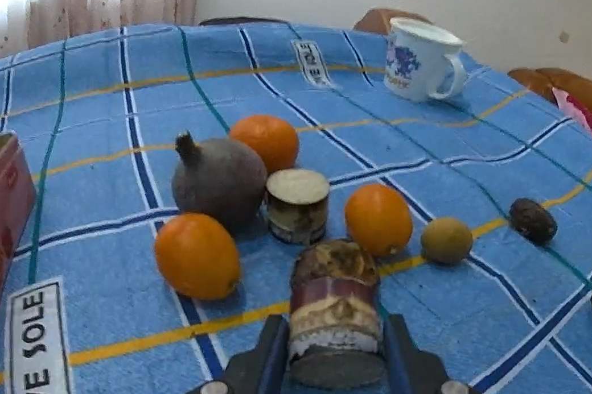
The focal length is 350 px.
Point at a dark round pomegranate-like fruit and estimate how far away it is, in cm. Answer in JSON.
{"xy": [218, 183], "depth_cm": 15.6}
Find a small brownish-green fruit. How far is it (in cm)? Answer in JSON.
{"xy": [446, 240], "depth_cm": 18.3}
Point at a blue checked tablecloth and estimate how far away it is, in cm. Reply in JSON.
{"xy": [116, 121], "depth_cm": 25.5}
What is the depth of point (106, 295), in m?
0.133
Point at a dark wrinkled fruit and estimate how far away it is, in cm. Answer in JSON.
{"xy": [533, 220], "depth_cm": 21.8}
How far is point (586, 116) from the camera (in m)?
1.769
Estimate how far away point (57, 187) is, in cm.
17.9
